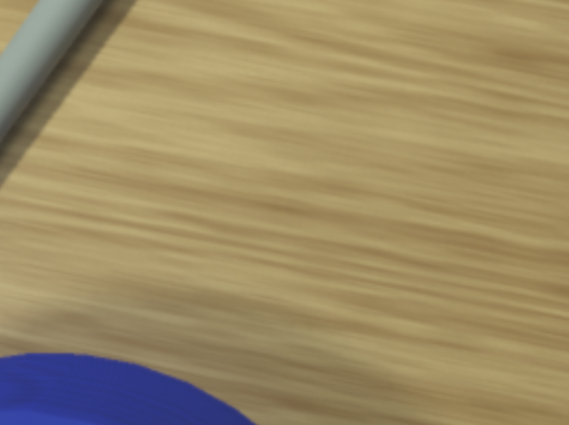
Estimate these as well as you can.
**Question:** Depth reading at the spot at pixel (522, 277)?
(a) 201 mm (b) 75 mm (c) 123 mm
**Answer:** a

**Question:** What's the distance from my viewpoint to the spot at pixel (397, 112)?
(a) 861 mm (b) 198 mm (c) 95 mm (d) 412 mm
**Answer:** b

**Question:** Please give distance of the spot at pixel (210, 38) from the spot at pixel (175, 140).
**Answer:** 17 mm

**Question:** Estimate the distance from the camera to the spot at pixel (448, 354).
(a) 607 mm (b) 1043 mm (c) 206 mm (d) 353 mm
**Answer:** c

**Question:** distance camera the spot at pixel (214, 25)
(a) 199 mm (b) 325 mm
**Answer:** a

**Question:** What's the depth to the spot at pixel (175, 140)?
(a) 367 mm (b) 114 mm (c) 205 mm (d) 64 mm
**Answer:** c

